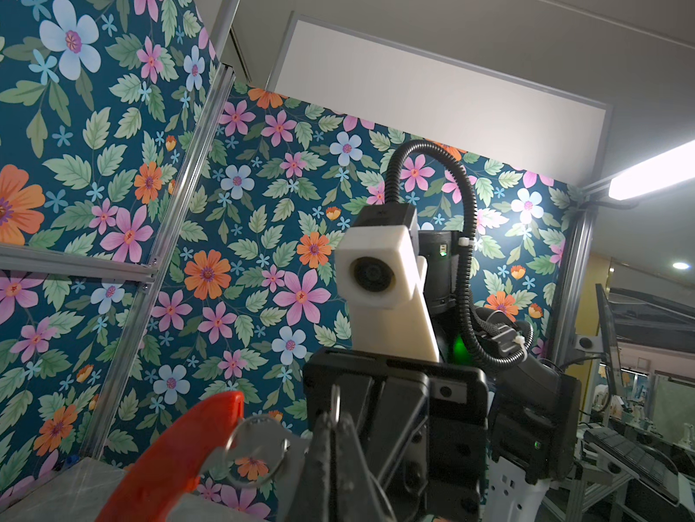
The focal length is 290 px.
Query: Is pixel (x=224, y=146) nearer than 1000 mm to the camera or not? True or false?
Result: true
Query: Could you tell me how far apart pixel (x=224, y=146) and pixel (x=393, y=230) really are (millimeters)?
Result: The distance is about 781 mm.
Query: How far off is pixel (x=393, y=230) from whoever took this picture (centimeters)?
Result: 13.6 cm or so.
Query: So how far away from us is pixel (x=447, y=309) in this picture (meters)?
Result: About 0.240 m from the camera.
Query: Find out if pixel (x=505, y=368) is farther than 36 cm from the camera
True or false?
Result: false
